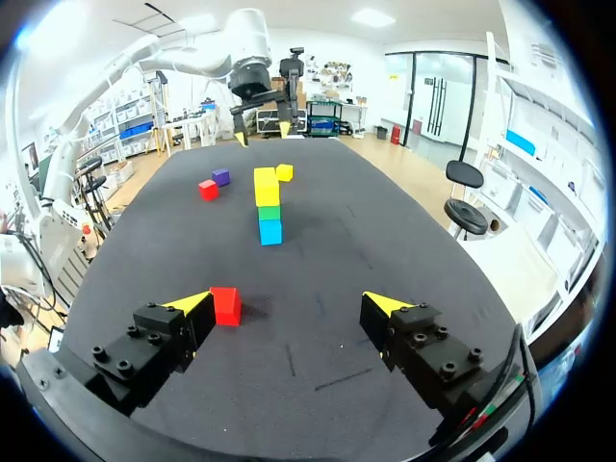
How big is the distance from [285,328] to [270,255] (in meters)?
0.109

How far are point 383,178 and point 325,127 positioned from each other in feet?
13.205

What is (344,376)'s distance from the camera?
14.7 cm

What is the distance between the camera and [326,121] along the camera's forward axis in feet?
12.859

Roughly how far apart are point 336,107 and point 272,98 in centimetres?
441.9

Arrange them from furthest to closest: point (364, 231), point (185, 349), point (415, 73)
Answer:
point (415, 73) → point (364, 231) → point (185, 349)

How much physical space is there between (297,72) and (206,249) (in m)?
2.707

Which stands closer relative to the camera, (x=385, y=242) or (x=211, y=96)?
(x=385, y=242)

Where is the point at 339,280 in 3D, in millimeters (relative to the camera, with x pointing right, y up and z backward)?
(55, -70, -242)

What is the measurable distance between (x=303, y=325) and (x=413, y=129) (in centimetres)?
498.7

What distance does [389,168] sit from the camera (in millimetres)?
2720

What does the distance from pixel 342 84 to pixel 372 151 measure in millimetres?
1967

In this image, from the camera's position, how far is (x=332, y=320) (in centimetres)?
19.9

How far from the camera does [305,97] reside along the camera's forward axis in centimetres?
354.3

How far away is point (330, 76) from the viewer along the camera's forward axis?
11.940 ft

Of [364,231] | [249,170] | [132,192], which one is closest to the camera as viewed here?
[364,231]

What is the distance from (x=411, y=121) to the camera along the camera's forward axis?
369.0cm

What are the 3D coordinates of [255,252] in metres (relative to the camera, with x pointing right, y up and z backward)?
(-0.055, -0.040, -0.278)

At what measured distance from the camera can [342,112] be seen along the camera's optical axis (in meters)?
4.141

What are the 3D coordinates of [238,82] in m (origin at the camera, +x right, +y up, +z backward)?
(-0.109, 0.275, -0.313)

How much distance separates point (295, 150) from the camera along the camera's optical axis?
0.647 metres

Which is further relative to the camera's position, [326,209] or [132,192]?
[132,192]

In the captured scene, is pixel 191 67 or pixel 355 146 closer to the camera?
pixel 191 67
